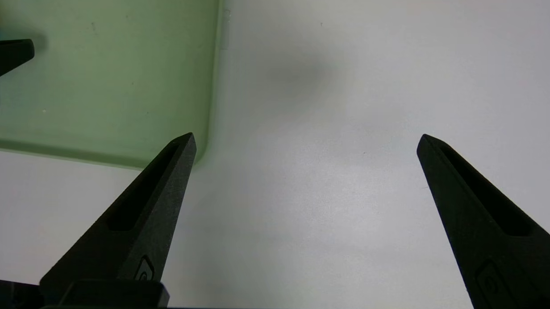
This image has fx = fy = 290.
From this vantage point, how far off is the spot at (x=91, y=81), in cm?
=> 25.2 cm.
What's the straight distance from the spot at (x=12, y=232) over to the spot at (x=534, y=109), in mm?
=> 492 mm.
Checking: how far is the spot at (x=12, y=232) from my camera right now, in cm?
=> 28.8 cm.
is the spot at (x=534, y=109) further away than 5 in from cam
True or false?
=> True.
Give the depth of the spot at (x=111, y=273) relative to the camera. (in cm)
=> 6.2 cm.
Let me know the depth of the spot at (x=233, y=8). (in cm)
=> 23.5 cm.
